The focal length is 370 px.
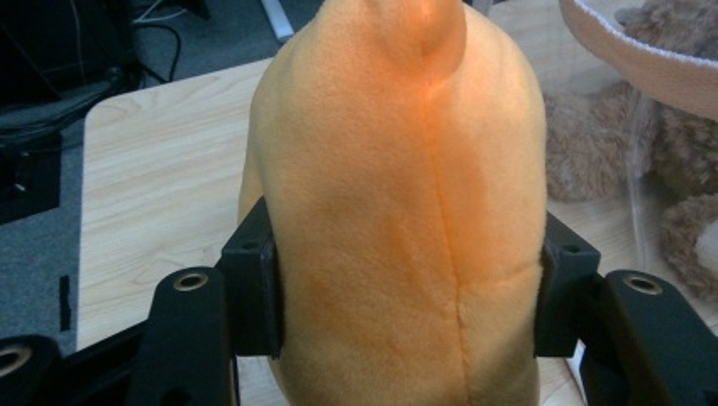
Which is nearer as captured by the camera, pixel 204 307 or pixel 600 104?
pixel 204 307

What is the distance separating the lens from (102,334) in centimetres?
21.5

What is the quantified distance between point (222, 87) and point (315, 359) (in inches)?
12.62

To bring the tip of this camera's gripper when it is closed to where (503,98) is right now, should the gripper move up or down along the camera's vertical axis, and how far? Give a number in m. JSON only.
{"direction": "up", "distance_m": 0.027}

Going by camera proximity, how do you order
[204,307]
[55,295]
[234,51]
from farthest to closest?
[234,51]
[55,295]
[204,307]

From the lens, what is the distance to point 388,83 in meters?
0.064

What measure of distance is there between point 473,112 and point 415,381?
0.052 m

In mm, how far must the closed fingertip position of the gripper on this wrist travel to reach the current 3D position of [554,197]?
191

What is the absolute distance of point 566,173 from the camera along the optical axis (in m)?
0.238

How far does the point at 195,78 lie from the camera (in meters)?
0.348

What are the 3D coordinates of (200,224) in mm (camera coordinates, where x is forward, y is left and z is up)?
(257, 111, -14)

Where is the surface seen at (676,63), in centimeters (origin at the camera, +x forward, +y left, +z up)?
(9.8, -8.5, 3.8)

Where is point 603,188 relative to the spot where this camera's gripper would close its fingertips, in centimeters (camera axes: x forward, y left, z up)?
(12.8, -15.2, 1.7)

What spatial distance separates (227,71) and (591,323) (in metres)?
0.362

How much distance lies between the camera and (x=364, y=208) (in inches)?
2.67

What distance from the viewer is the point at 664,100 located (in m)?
0.114

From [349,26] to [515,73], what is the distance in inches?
1.35

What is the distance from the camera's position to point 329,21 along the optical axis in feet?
0.214

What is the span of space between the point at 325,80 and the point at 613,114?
9.58 inches

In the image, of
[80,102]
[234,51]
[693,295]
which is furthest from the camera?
[234,51]

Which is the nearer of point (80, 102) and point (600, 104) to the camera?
point (600, 104)

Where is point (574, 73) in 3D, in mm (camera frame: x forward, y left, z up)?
(338, -200, 121)

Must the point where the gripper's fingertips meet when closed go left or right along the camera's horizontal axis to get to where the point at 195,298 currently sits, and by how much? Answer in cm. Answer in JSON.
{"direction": "left", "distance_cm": 3.8}

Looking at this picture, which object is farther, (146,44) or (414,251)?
(146,44)

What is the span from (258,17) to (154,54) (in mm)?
434

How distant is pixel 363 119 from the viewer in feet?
0.213

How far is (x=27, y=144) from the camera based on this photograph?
110.7 centimetres
